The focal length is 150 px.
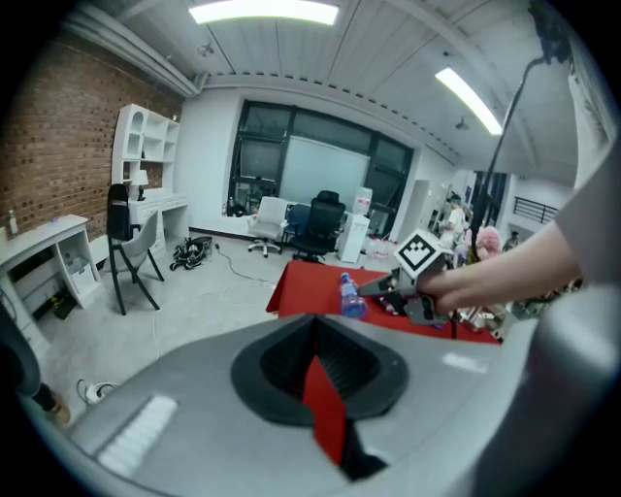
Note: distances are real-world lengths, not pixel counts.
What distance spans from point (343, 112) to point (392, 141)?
1.254 metres

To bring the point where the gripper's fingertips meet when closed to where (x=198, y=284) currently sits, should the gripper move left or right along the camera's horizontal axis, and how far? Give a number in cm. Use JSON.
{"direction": "left", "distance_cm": 119.8}

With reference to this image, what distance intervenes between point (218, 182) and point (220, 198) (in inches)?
11.22

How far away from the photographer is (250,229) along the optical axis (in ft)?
6.877

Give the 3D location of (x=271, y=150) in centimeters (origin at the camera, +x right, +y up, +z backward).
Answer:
(-77.1, 169.8, -243.0)

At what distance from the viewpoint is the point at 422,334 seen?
1.088ft

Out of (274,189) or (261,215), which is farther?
(274,189)

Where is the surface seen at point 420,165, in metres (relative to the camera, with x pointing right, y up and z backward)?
(2.289, 1.612, -2.474)

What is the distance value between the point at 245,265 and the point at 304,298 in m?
1.672

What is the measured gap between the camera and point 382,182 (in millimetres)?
2849

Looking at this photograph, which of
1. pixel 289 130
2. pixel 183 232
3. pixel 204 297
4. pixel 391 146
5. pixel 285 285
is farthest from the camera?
pixel 391 146

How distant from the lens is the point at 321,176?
2667mm

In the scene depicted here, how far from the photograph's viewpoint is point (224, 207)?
239.5 cm

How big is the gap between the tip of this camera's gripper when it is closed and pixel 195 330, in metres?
1.308

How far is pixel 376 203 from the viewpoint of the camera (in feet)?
9.851

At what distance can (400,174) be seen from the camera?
2778 millimetres

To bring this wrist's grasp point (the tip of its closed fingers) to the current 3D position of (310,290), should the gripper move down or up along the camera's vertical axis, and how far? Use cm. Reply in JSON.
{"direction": "down", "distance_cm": 10.5}

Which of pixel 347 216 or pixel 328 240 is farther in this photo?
pixel 347 216

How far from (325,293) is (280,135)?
9.477 feet

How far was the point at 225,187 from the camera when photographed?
7.580ft

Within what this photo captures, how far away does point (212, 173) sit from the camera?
2.051m

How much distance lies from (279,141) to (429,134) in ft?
9.924

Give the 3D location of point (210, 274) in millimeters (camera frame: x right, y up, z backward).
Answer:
(-1187, -380, -1476)

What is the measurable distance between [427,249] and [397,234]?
10.967 ft

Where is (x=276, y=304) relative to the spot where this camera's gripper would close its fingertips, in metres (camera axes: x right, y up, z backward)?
(-0.188, -0.259, -0.572)

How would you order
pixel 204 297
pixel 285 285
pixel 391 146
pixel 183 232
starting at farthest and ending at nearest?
pixel 391 146 → pixel 183 232 → pixel 204 297 → pixel 285 285

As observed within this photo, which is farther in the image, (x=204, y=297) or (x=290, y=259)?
(x=290, y=259)
